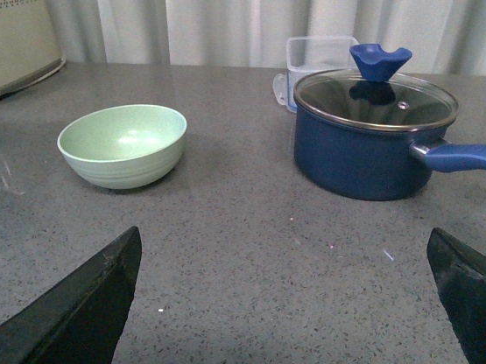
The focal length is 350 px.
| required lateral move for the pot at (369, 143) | Right |
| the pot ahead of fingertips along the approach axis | 0.217 m |
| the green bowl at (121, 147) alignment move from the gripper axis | Left: 0.170 m, down: 0.139 m |
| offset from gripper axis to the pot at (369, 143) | Right: 0.105 m, down: 0.082 m |
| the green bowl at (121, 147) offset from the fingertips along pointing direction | 0.311 m |
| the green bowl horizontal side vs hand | Left |
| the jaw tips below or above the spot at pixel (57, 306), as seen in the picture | Above |
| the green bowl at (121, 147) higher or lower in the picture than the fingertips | Higher |
